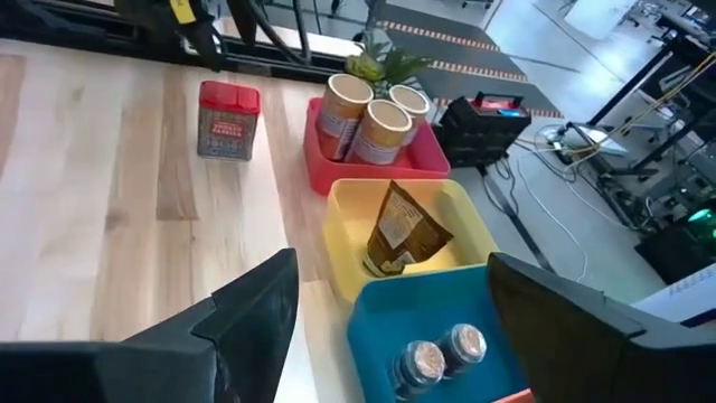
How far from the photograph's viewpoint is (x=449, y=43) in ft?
12.189

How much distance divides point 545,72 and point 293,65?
174.74 inches

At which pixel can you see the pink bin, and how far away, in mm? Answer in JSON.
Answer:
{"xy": [380, 172], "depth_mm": 466}

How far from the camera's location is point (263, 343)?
0.248ft

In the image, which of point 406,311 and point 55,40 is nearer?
point 406,311

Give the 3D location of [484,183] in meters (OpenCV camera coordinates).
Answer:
(0.826, -0.155, 2.451)

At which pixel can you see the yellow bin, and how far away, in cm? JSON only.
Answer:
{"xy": [457, 211], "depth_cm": 49.9}

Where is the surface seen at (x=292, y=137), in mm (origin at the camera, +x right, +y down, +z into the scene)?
(-105, -103, 542)

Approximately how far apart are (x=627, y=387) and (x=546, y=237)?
248.8 cm

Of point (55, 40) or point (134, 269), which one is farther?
point (55, 40)

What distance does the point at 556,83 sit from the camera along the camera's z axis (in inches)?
161.43

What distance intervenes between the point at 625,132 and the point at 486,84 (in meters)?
1.493

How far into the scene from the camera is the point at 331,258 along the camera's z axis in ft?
1.398

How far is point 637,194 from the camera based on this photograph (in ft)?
9.933

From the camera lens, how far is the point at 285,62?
644 mm

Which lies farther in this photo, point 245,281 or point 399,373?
point 399,373

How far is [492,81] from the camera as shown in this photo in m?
3.506

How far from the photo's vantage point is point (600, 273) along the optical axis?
2225mm

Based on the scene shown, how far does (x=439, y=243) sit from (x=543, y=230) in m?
2.245

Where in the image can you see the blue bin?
(437, 331)
